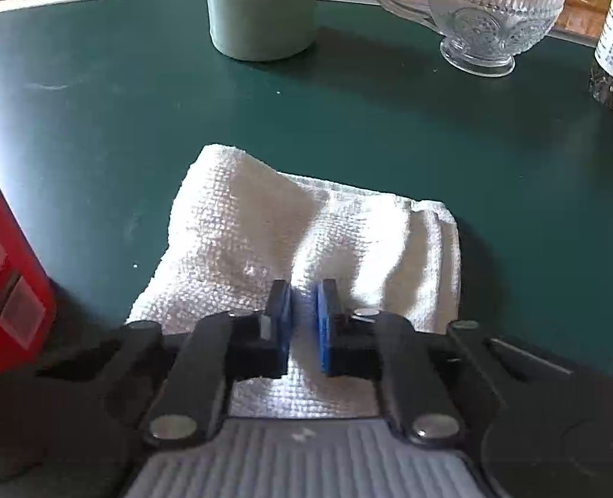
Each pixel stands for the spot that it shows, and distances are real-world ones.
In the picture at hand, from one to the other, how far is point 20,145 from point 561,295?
0.388 metres

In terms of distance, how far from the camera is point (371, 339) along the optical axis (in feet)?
0.309

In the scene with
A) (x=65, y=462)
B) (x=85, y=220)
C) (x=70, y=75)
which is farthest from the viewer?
(x=70, y=75)

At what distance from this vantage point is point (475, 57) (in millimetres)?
317

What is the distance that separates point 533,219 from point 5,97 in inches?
18.24

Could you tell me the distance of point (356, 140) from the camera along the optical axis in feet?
0.956

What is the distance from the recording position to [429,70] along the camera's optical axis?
1.173ft

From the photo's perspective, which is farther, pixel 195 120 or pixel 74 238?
pixel 195 120

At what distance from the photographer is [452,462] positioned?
0.054 m

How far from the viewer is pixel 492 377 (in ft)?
0.227

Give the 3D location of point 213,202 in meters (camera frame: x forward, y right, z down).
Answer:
(0.174, -0.037, -0.018)

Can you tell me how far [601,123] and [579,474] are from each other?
1.222ft

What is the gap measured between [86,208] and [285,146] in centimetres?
13.5

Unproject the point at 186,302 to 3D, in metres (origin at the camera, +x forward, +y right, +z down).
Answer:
(0.153, -0.042, 0.020)

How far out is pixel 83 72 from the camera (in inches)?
14.41

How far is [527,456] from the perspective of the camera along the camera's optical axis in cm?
5.1

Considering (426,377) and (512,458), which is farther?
(426,377)

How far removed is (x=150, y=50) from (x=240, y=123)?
0.173 metres

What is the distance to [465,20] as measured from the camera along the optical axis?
29.5 centimetres

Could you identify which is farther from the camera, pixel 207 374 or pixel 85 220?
pixel 85 220

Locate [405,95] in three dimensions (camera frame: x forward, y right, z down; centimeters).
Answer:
(33.0, 7.9, -12.0)

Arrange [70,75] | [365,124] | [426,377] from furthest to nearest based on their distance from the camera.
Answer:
[70,75] > [365,124] > [426,377]

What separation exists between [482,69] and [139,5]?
1.394 feet
